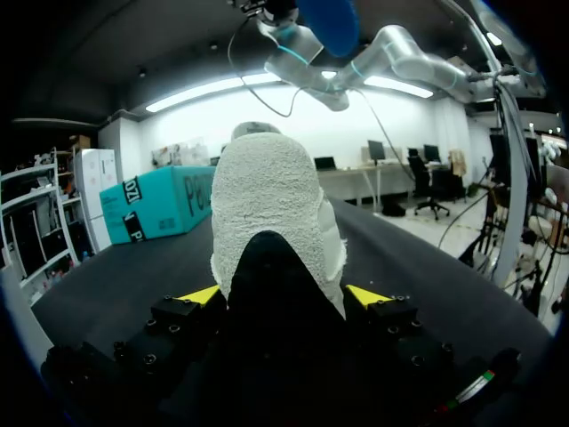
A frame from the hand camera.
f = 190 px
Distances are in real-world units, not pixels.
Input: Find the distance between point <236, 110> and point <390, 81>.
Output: About 3.02 metres.
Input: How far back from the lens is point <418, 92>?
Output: Approximately 2.66 metres.
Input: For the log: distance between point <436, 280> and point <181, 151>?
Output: About 3.66 metres apart.
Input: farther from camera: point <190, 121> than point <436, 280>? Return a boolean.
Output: true
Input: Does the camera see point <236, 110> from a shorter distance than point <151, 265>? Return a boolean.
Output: false
